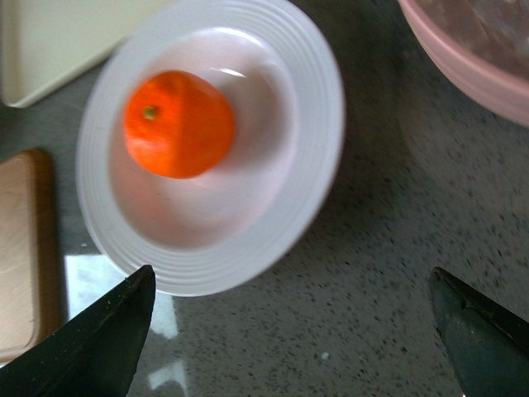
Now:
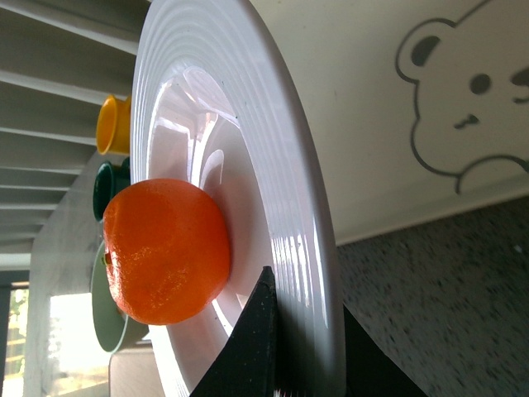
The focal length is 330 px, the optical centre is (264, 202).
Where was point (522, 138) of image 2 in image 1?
out of view
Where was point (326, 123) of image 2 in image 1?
out of view
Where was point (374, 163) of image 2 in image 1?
out of view
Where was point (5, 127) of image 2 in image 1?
out of view
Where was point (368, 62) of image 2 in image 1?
out of view
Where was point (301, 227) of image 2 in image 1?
moved
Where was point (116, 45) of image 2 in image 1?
out of view
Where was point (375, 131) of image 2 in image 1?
out of view
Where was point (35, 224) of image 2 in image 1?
out of view
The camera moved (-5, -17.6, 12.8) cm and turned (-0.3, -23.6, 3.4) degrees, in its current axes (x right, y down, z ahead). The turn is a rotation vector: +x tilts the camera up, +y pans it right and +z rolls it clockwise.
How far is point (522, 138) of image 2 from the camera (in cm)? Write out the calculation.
Same point in image 1: out of view, so can't triangulate
Depth by eye ≈ 14.5 cm
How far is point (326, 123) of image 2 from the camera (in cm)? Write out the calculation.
Same point in image 1: out of view, so can't triangulate
Depth by eye ≈ 23.1 cm
